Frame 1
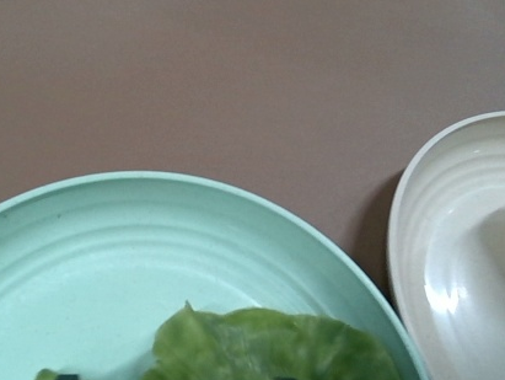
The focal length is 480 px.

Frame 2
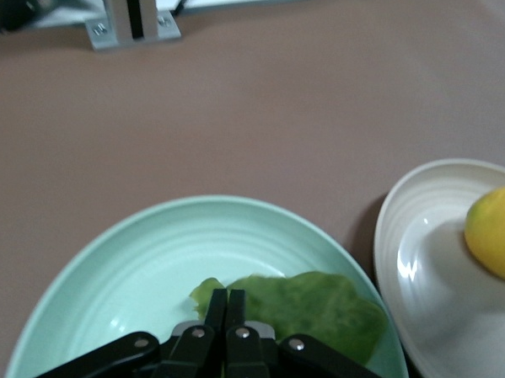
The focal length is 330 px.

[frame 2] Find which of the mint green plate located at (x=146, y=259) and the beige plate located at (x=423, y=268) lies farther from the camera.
The beige plate
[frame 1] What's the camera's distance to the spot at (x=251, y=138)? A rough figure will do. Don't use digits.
Ten inches
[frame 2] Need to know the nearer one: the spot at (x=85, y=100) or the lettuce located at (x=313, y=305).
The lettuce located at (x=313, y=305)
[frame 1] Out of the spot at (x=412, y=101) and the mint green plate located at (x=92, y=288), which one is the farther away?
The spot at (x=412, y=101)
